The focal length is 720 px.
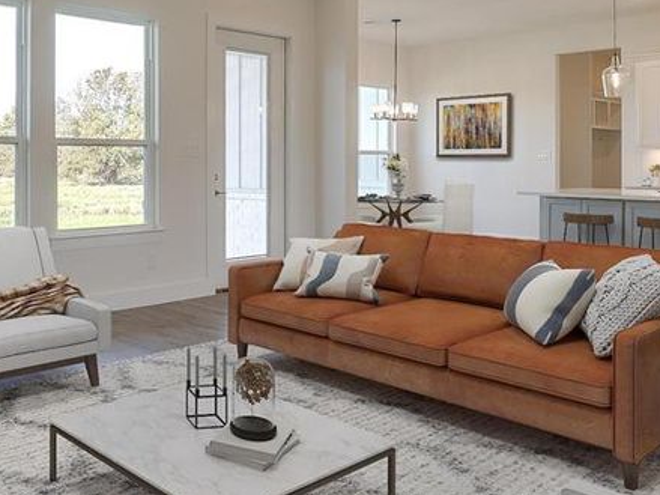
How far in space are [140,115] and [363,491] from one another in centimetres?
436

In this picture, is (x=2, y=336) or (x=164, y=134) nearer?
(x=2, y=336)

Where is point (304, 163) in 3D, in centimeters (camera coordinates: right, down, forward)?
(-25, -84, 712)

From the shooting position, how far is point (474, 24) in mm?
9183

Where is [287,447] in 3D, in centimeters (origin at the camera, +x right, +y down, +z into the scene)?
(-13, 64, 243)

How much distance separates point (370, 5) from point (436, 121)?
303cm

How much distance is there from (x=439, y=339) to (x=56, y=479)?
5.47 feet

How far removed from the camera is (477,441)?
322 centimetres

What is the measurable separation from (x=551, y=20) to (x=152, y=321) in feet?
20.9

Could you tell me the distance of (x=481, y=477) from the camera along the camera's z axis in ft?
9.44

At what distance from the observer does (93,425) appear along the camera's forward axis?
2.70 meters

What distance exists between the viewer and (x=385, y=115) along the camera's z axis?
9.55 m

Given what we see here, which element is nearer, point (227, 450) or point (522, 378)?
point (227, 450)

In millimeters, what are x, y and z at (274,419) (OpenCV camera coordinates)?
(-190, 586, 2597)

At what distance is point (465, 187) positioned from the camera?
10.3 metres

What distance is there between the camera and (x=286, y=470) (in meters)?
2.30

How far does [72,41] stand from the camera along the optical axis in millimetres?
5753

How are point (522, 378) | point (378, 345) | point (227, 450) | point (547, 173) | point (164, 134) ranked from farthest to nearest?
point (547, 173), point (164, 134), point (378, 345), point (522, 378), point (227, 450)

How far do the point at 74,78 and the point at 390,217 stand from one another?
3725 mm

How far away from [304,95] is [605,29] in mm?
4228

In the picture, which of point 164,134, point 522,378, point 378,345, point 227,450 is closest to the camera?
point 227,450

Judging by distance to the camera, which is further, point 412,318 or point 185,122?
point 185,122

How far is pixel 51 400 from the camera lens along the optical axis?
384cm
